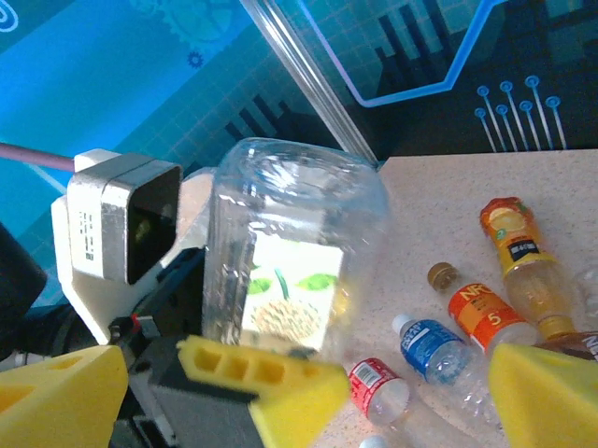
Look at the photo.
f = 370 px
To bring the tool in line with the orange juice bottle seen at <540, 293>, nudge it right.
Relative to the gripper, the orange-label NR bottle seen at <476, 308> is on the right.
The gripper's remaining advance to be level with the orange juice bottle seen at <540, 293> is 24.9 cm.
The orange-label NR bottle seen at <476, 308> appears at a camera distance of 40.2 cm.
